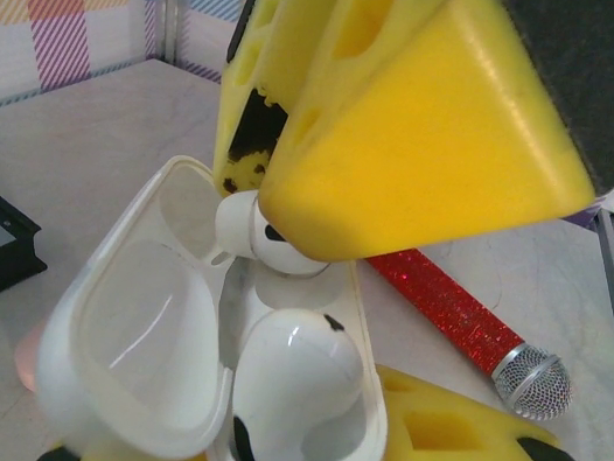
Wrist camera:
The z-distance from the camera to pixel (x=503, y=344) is 13.6 in.
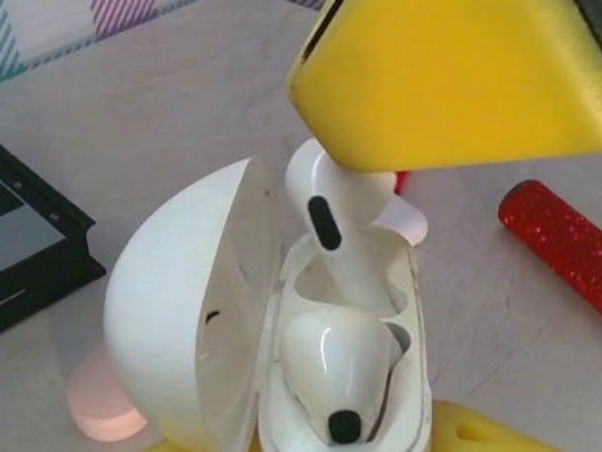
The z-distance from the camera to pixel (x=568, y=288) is 15.0 in.
